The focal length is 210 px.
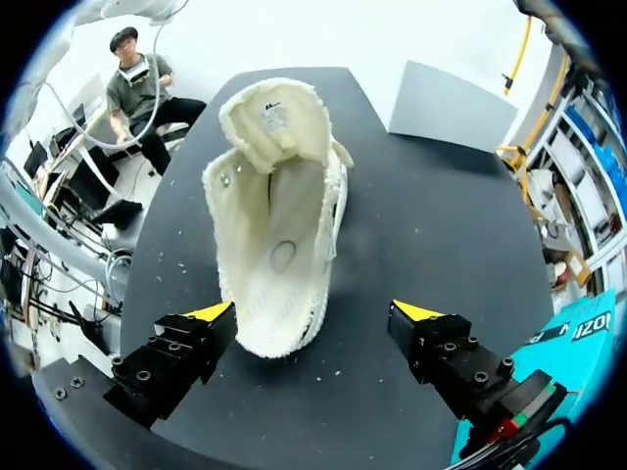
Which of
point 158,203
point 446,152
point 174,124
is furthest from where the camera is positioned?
point 174,124

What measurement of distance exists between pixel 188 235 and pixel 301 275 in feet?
0.486

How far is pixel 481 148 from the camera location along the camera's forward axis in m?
0.312

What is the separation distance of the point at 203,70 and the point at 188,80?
0.160m

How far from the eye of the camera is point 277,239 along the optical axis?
0.668ft

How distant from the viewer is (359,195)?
0.798 ft

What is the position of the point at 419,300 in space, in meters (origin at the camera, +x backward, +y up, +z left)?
(-0.183, -0.070, -0.108)

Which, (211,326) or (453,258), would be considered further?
(453,258)

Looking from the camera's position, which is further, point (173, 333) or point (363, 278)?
point (363, 278)

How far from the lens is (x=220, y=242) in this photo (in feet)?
0.466

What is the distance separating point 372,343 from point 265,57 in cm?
164.4

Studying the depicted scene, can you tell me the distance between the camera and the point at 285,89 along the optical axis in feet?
0.432

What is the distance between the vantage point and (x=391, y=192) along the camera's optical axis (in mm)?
246

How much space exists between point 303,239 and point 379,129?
247 mm

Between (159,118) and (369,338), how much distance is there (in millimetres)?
1676

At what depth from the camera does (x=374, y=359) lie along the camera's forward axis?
15.8 centimetres

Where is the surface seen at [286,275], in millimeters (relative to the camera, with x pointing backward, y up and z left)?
(-181, -39, 24)

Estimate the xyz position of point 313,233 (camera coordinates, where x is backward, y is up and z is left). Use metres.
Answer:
(-0.208, -0.002, 0.000)

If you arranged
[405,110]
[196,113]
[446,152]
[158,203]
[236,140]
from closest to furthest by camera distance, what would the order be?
1. [236,140]
2. [158,203]
3. [405,110]
4. [446,152]
5. [196,113]

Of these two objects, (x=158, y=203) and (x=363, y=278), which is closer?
(x=363, y=278)

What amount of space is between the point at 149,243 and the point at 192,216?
2.98 inches

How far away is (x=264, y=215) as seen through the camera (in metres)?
0.202

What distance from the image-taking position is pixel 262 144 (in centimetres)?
16.2
